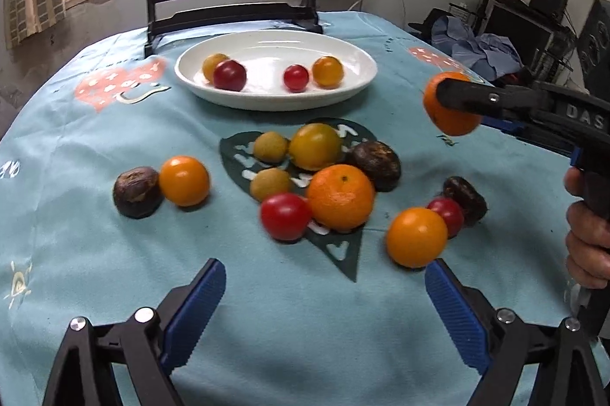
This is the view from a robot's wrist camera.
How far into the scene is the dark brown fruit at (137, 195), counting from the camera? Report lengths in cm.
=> approximately 14.9 centimeters
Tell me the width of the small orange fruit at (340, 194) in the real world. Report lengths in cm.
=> approximately 4.2 centimeters
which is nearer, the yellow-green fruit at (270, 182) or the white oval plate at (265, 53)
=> the yellow-green fruit
